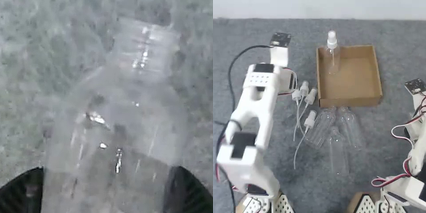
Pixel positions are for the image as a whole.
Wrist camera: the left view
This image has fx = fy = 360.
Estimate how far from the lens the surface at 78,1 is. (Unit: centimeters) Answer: 12.4 cm.
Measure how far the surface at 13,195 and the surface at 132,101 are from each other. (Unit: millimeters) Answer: 50 mm.
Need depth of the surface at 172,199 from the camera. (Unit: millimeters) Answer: 118 mm.
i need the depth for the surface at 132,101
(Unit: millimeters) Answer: 126 mm.
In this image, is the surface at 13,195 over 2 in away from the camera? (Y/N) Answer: Y.
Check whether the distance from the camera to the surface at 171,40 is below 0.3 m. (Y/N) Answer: Y.
